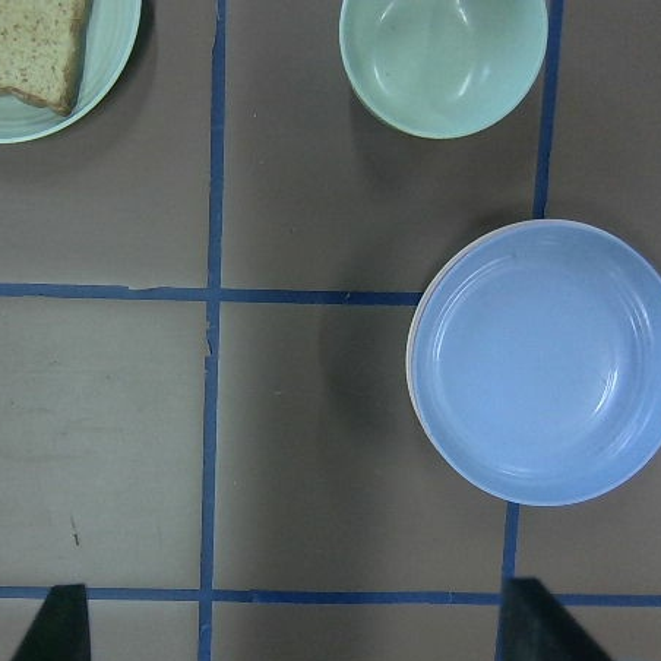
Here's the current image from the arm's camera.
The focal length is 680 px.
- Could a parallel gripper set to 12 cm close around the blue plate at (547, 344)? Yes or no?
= no
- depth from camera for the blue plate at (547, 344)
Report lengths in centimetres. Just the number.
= 51.4
